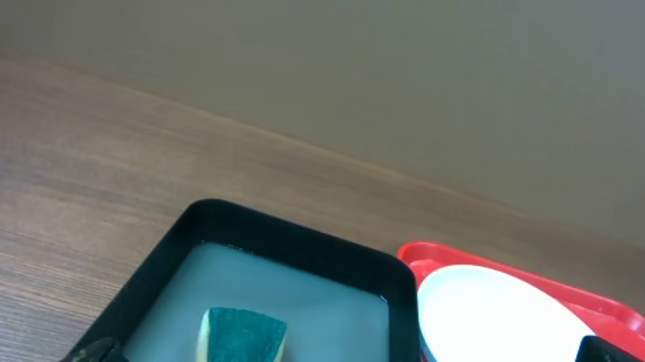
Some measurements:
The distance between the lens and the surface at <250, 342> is 26.3 cm.
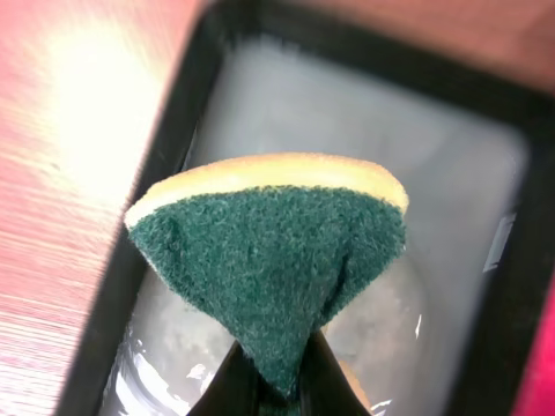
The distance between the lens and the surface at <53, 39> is 20.4 cm.
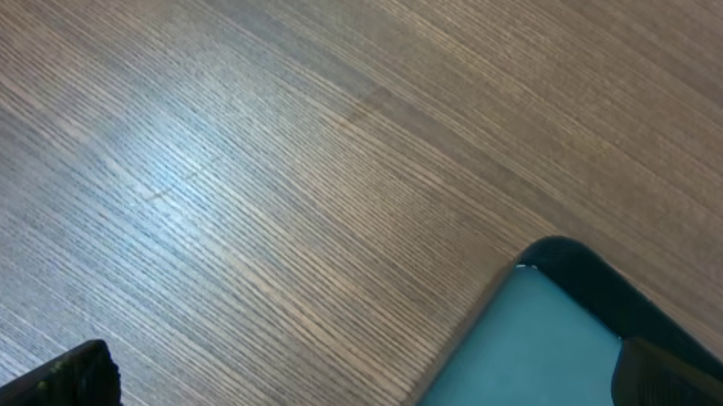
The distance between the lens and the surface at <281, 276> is 25.3 cm.
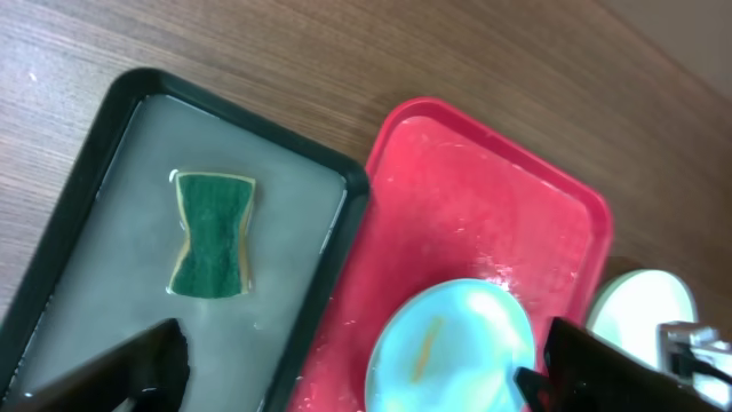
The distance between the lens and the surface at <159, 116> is 27.2 cm.
